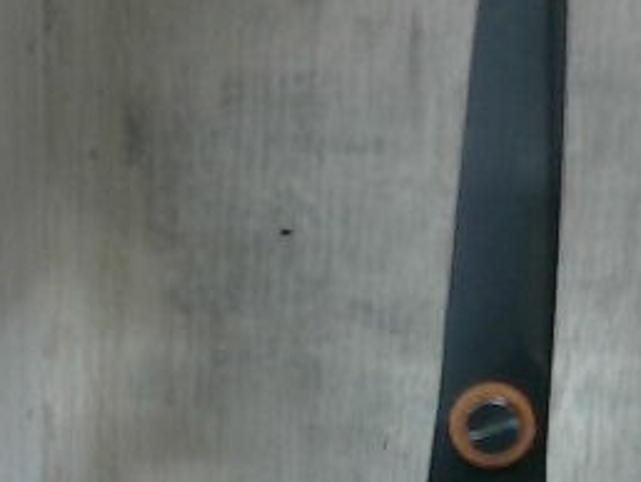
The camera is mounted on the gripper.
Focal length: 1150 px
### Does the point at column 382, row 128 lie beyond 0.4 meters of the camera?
no

